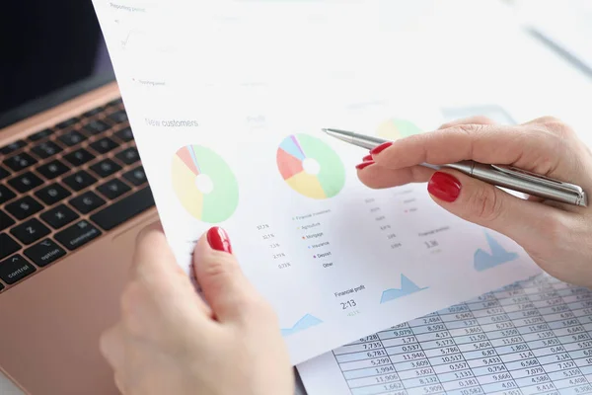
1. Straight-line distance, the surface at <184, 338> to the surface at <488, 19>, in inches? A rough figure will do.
13in or so.
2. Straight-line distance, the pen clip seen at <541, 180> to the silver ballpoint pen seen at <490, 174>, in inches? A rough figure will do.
1in or so.
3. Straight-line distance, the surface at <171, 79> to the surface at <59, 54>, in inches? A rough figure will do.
5in or so.
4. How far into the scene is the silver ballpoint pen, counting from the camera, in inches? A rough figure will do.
16in.
